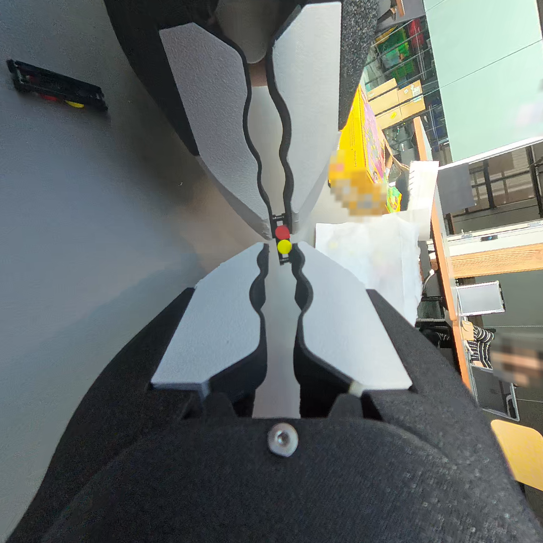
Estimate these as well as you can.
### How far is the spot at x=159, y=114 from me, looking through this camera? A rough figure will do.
14 cm, roughly.

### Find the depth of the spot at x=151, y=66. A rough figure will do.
Its depth is about 9 cm.

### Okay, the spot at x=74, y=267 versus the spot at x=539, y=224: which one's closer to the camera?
The spot at x=74, y=267 is nearer the lens.

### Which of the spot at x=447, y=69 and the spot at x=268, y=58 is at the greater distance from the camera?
The spot at x=447, y=69.

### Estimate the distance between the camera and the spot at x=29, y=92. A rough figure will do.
I'd say 9 cm.

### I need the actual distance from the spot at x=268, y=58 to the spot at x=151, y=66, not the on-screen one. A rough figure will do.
They're about 4 cm apart.

